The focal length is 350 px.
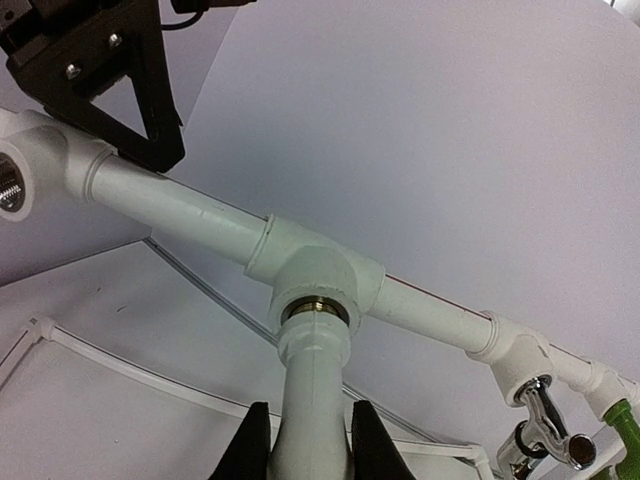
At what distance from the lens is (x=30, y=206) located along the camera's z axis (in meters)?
0.113

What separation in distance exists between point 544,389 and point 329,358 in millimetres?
150

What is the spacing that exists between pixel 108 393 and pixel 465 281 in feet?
1.990

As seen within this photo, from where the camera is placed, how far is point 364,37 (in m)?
0.535

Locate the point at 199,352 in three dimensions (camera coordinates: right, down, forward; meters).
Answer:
(-0.201, 0.198, 0.567)

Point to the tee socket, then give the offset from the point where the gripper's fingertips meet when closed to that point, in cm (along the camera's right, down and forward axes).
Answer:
(320,268), offset (0.1, -3.9, 5.4)

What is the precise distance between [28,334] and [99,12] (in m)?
0.485

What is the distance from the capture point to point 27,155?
10.7 cm

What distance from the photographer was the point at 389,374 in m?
0.658

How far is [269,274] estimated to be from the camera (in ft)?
0.518

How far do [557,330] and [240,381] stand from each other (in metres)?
0.591

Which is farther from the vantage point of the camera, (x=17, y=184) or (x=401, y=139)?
(x=401, y=139)

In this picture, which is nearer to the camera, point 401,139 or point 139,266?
point 401,139

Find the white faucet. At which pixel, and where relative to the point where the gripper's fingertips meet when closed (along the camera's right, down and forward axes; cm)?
[315,365], offset (-0.1, -1.1, 1.3)

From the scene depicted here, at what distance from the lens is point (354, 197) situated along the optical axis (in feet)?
1.998

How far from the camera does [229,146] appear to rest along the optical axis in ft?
2.208

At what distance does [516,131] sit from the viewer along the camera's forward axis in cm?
48.4

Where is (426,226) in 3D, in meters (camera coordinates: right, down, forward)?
(0.197, -0.025, 0.575)

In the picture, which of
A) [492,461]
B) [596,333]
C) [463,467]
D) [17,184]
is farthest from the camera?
[492,461]
